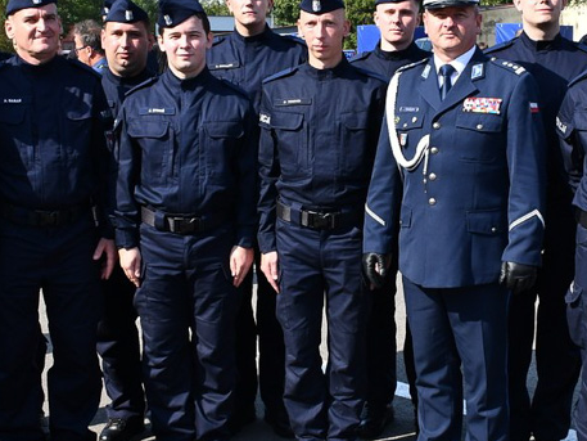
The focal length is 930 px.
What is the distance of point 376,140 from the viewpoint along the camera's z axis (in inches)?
178

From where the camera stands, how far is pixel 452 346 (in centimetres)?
419

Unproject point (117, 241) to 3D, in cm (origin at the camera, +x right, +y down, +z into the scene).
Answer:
(-83, 10, 450)

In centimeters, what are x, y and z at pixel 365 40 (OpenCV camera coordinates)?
(188, -470, 2411)

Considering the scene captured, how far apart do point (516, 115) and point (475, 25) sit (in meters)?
0.53

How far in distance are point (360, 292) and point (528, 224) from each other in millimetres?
916

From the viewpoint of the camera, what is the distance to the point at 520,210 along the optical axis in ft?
12.8

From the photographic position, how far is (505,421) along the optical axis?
163 inches

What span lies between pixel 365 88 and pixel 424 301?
1.07 m

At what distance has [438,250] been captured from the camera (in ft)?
13.2

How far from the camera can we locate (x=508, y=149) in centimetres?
397

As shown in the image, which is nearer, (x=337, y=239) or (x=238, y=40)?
(x=337, y=239)

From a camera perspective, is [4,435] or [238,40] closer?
[4,435]

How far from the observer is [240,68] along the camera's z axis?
5626 mm

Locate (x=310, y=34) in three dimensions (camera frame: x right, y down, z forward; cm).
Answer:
(8, -90, 447)

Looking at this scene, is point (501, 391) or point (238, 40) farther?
point (238, 40)

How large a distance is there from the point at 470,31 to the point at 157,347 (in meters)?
2.08

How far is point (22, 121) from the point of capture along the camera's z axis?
14.2 feet

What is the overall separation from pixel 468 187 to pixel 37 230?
6.45ft

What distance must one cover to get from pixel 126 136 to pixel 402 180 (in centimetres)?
133

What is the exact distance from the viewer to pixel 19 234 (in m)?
4.35
